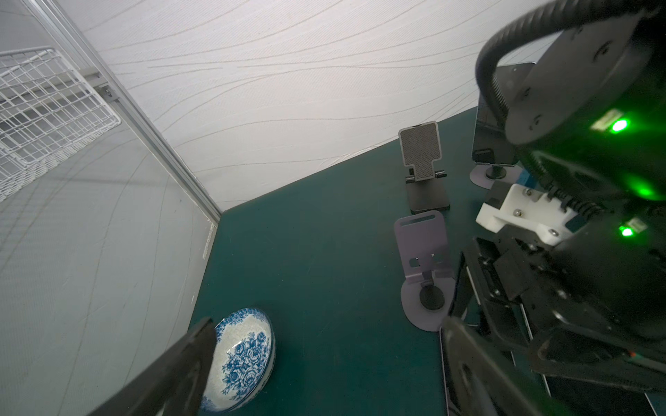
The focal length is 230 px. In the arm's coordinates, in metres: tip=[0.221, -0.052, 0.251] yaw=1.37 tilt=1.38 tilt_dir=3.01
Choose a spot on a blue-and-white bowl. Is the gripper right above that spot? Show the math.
Blue-and-white bowl: at (244, 356)
Spot straight below the gripper: below the image
Offset right in the image ≈ -0.218 m
Offset up in the image ≈ 0.098 m
Image right, in the arm's axes = (cos(yaw), sin(yaw)) = (cos(1.37), sin(1.37)) = (0.199, 0.980)
Image up, in the arm's axes = (-sin(yaw), cos(yaw)) = (-0.980, 0.199)
Move = offset right × image right + offset up × image up = -0.218 × (0.199, 0.980) + 0.098 × (-0.980, 0.199) = (-0.139, -0.194) m
Goal = tip + move = (0.221, -0.052) + (-0.139, -0.194) = (0.082, -0.246) m
Distance to move = √((-0.139)² + (-0.194)²) = 0.239 m
Lined up (within 0.02 m)? 0.239 ≥ 0.02, so no
